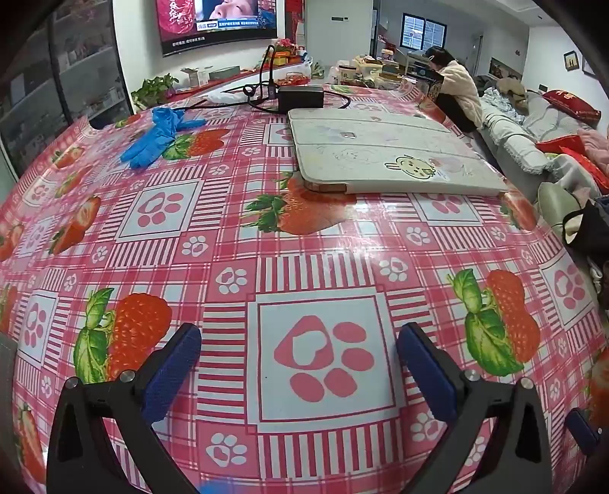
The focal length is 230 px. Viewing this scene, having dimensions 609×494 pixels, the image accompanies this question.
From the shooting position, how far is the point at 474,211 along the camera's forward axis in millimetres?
173

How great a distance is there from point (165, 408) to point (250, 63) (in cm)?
313.1

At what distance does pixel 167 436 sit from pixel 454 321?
16.9 cm

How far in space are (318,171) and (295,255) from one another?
78 mm

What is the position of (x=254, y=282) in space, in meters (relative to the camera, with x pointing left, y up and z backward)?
(0.025, -0.013, -0.130)

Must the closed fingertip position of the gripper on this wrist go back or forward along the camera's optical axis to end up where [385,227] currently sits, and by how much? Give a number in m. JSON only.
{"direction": "forward", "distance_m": 0.025}

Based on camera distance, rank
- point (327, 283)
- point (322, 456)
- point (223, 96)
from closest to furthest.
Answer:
point (322, 456) → point (327, 283) → point (223, 96)

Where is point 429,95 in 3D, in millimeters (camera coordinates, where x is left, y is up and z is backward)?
(-753, 951, -951)

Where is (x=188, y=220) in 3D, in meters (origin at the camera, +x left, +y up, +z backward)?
(0.083, 0.029, -0.161)

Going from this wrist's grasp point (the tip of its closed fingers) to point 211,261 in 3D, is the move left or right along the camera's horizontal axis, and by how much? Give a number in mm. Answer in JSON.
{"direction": "left", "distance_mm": 55}

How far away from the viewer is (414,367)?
3.40 inches

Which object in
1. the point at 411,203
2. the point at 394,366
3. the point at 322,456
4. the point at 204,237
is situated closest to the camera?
the point at 322,456

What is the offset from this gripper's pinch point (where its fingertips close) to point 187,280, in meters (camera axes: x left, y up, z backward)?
(0.068, 0.022, 0.000)

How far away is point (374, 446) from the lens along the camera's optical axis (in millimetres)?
78

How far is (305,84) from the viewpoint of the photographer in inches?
97.10

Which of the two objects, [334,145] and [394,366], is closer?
[394,366]

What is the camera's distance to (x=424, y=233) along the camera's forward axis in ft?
0.51

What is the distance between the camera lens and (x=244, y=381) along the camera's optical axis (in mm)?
98

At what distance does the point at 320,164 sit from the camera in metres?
0.18

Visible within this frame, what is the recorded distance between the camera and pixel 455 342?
106 mm

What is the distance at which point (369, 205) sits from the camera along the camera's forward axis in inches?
6.68

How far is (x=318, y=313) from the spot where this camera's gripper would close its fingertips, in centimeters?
1.6

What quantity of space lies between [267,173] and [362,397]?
0.18m

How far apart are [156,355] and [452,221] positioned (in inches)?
8.55

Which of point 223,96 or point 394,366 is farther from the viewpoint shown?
point 223,96

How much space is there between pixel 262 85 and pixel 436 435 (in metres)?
0.52

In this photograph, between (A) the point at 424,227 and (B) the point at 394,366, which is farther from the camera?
(A) the point at 424,227
